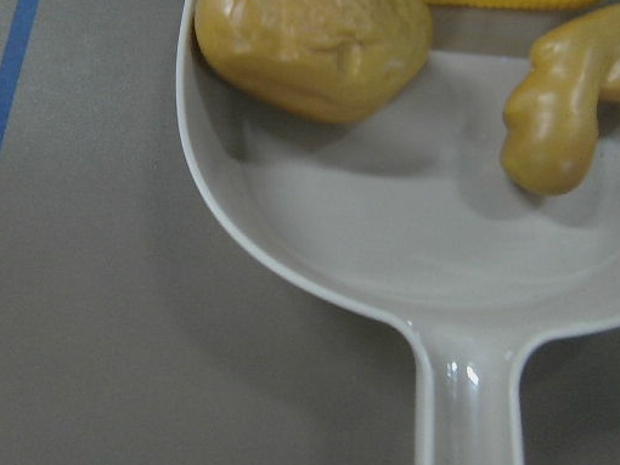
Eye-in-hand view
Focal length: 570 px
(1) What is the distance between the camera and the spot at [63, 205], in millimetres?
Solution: approx. 252 mm
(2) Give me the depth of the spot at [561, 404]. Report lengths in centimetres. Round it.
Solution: approx. 23 cm
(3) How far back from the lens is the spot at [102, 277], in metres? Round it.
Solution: approx. 0.25 m
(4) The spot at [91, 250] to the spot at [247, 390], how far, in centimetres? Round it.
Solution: approx. 9 cm
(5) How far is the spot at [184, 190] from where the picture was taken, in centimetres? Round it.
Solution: approx. 25 cm
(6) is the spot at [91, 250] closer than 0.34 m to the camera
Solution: yes
